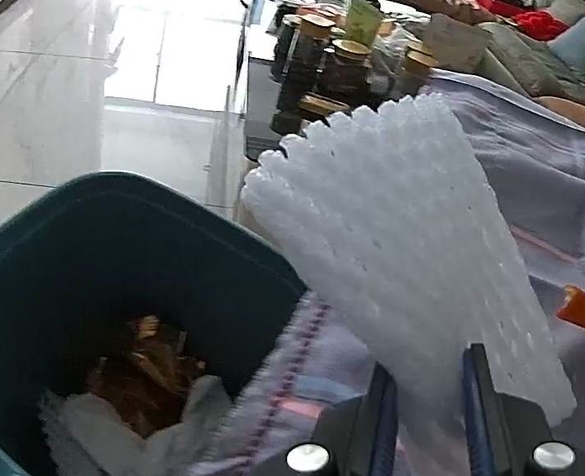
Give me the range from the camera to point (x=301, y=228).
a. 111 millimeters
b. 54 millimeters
a
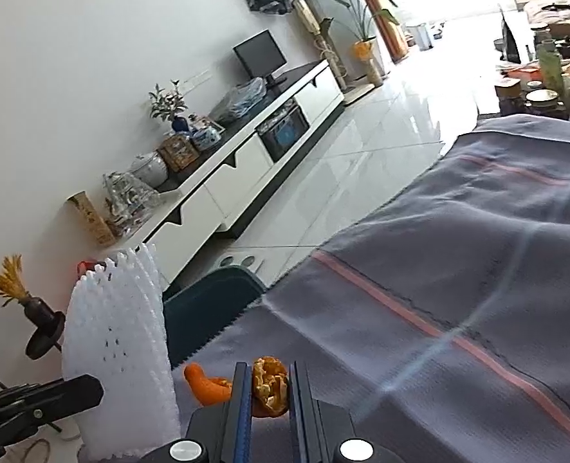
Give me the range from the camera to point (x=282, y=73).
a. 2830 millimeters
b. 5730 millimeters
a
